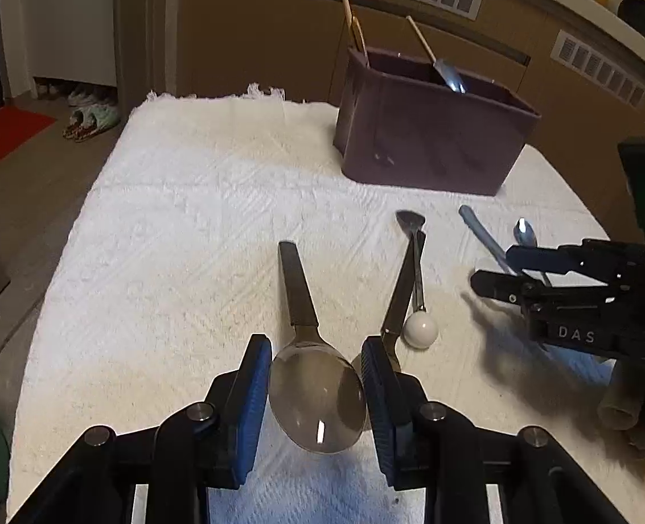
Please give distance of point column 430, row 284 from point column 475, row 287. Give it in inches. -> approx. 1.3 in
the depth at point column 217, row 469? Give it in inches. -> approx. 2.5 in
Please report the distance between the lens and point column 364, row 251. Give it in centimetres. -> approx. 25.2 cm
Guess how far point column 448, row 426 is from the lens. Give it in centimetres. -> approx. 7.0 cm
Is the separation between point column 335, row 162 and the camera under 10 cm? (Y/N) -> N
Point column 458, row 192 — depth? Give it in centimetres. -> approx. 33.2 cm
